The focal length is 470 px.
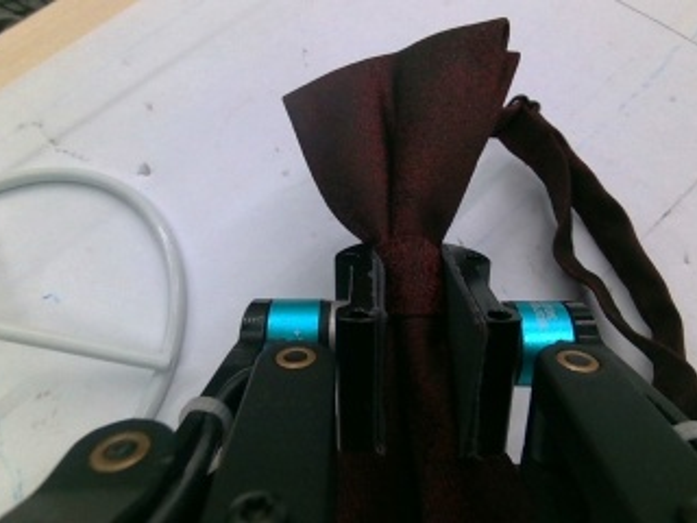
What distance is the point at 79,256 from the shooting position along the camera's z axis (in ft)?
0.592

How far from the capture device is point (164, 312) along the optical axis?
6.53 inches

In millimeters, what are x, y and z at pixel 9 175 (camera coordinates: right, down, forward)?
(-139, -35, 197)

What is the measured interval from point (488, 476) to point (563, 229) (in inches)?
3.93

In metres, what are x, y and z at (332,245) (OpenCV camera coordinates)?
(-0.006, -0.006, 0.168)

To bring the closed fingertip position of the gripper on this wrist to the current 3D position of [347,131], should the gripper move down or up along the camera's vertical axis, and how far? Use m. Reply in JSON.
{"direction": "up", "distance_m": 0.033}

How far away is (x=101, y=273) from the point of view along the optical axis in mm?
176

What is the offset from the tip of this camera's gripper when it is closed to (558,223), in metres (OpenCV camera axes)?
(0.056, -0.020, 0.039)

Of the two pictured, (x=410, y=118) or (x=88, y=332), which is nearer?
(x=410, y=118)

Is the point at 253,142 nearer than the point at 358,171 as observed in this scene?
No

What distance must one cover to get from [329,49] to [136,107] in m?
0.088

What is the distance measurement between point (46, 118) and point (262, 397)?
211 millimetres

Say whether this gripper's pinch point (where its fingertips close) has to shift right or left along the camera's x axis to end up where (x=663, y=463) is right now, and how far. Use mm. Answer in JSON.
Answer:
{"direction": "right", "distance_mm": 20}

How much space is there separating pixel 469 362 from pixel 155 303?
0.126 m

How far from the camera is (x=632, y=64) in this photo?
181mm

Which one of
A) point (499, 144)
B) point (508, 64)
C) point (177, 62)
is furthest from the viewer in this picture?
point (177, 62)

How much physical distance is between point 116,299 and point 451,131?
0.447ft

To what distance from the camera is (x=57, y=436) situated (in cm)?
15.4

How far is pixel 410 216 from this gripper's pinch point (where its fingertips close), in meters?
0.027

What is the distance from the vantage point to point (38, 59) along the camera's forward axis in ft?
0.826

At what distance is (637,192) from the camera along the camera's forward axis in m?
0.160

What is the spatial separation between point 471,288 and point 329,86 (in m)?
0.048

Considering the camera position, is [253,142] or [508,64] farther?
[253,142]

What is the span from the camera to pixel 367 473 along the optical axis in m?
0.078

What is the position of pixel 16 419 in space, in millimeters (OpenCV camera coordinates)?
(-110, 52, 158)

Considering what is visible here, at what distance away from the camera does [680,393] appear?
122 mm

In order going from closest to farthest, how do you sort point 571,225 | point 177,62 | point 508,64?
1. point 508,64
2. point 571,225
3. point 177,62
